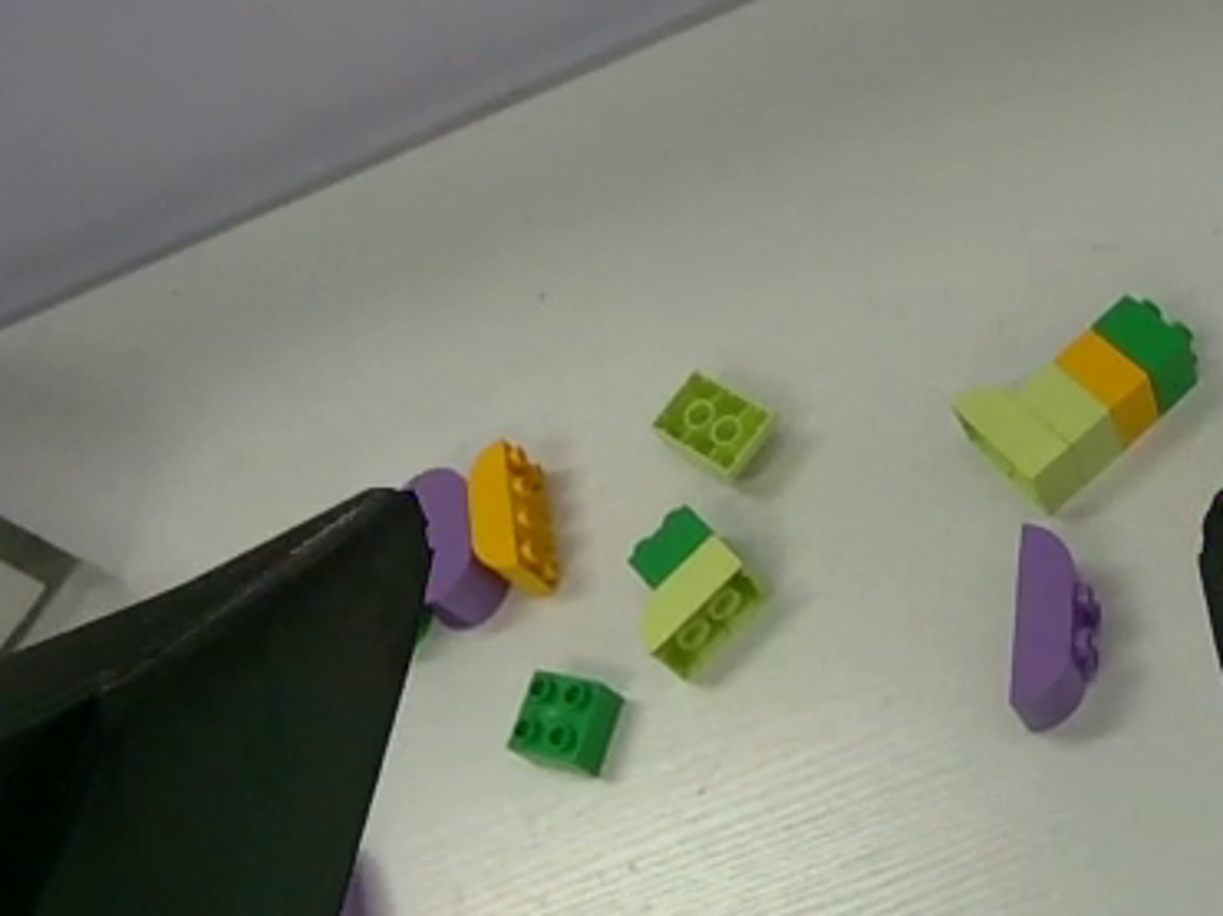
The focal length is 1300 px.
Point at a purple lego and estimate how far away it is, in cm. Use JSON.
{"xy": [1056, 607], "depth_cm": 42.4}
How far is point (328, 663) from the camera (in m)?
0.122
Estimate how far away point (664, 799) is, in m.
0.470
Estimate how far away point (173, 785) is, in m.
0.094
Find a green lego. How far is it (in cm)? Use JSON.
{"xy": [571, 713], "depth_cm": 48.2}
